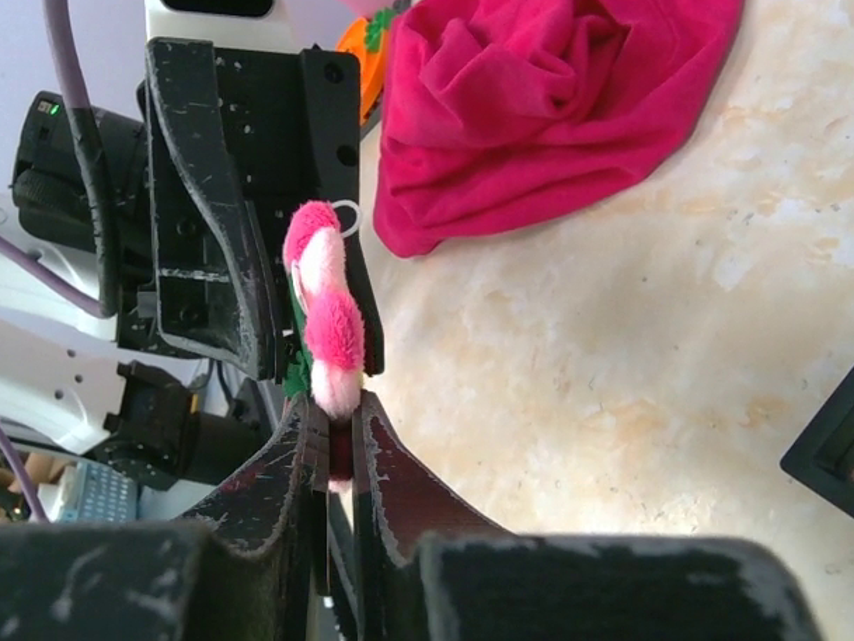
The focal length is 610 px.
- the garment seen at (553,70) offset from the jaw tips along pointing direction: 17.2 centimeters
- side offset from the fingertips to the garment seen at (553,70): right 9.0 centimeters
